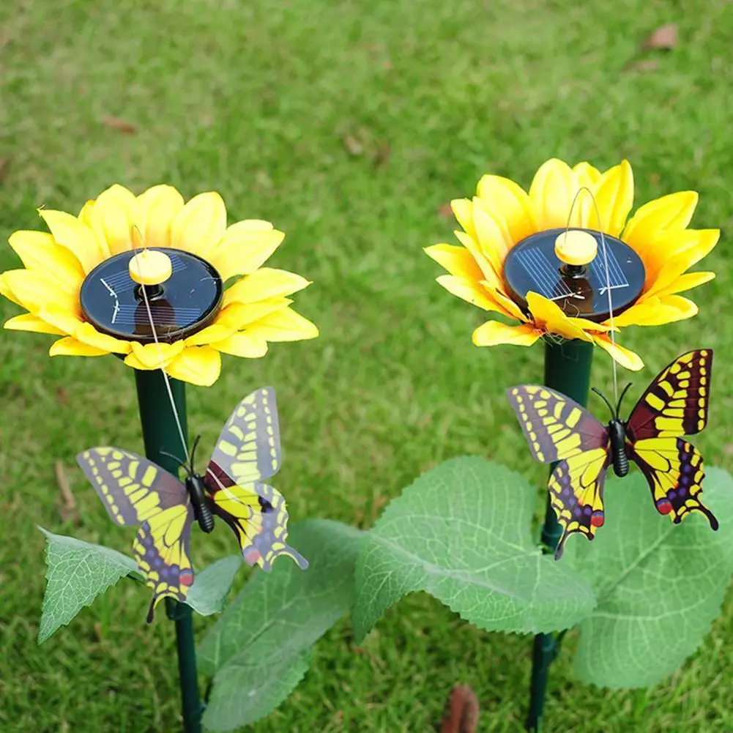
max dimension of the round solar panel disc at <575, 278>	73 mm
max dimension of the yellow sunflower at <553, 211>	153 mm
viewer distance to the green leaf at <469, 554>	982 mm
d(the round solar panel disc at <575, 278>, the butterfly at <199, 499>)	226 mm
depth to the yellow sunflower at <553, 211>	940 mm
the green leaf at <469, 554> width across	87 mm
